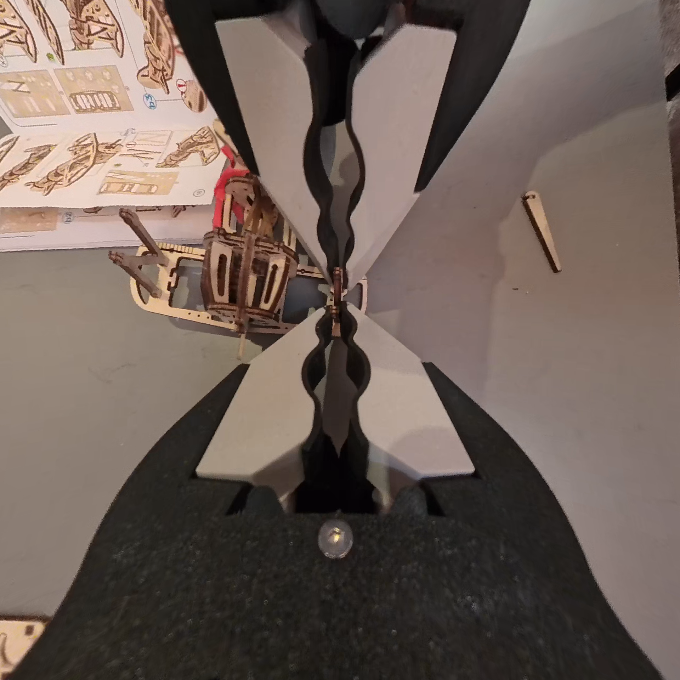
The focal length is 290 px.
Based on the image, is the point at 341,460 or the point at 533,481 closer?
the point at 533,481

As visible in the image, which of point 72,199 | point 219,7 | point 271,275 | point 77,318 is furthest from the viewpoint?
point 77,318

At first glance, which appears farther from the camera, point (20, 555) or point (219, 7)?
point (20, 555)

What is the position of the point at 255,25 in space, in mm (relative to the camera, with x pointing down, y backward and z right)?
(-83, -75, -22)

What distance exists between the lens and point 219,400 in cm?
8.2

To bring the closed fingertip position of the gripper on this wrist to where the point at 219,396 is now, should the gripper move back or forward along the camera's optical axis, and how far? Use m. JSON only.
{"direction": "back", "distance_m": 0.069}

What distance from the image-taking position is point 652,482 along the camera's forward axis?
146 mm

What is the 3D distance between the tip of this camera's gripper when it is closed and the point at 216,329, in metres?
0.077

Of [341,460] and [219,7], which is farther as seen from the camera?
[341,460]

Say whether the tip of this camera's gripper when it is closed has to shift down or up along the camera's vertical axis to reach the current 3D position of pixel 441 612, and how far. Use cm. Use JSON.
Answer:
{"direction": "down", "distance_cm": 5.4}

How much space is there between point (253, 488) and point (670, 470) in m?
0.209

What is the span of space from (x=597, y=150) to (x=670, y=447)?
17.8 cm

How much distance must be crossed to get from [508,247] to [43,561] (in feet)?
1.034

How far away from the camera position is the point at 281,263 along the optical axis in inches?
5.27

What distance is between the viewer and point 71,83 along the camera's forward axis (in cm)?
18.3

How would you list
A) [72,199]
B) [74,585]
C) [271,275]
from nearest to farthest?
[74,585], [271,275], [72,199]

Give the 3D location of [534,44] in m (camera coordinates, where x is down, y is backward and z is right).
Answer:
(-0.202, -0.195, 0.133)

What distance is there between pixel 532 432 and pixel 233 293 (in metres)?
0.171

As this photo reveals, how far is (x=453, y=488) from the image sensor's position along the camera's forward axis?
2.42 inches

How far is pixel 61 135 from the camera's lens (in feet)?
0.629

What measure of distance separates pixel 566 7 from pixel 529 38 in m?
0.037

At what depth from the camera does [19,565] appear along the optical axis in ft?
0.507

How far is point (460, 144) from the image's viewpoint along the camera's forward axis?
0.185 metres

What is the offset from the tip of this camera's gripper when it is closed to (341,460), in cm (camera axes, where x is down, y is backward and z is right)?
(8.0, -0.3, 0.1)

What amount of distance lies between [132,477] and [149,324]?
0.137 metres

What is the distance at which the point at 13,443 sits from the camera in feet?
0.544

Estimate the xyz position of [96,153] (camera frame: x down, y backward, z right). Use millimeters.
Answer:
(-117, -179, -153)
